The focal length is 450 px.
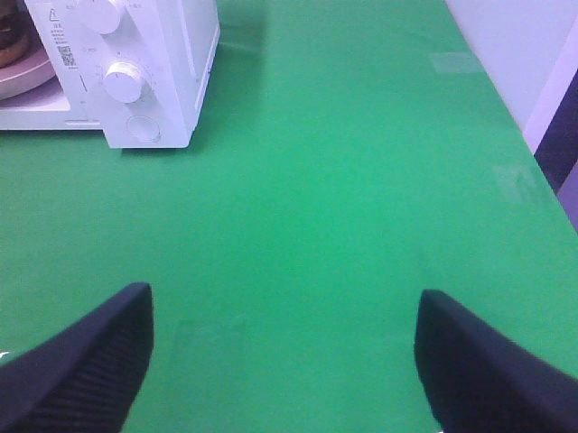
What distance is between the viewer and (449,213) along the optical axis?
47.0 centimetres

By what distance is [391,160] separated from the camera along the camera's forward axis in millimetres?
526

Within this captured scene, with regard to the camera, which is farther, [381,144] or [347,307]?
[381,144]

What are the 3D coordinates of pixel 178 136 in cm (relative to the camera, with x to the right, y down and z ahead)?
(-12.5, -7.2, 50.9)

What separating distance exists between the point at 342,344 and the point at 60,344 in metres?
0.318

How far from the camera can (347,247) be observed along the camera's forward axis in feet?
1.451

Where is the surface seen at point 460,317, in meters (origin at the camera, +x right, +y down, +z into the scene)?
(0.039, 0.027, 0.104)

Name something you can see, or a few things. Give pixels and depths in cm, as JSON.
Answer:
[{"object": "microwave", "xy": [181, 71], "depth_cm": 48.3}]

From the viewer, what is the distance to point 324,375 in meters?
0.359

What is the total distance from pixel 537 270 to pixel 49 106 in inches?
21.33

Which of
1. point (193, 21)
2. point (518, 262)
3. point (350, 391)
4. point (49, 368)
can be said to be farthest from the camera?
point (193, 21)

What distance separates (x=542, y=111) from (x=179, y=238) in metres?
0.434

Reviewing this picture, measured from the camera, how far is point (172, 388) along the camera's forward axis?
35.6 cm

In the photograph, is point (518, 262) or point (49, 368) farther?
point (518, 262)

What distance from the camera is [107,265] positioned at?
1.424ft

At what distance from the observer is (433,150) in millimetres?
535

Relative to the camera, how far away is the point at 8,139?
56.3 cm

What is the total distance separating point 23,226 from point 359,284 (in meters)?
0.345
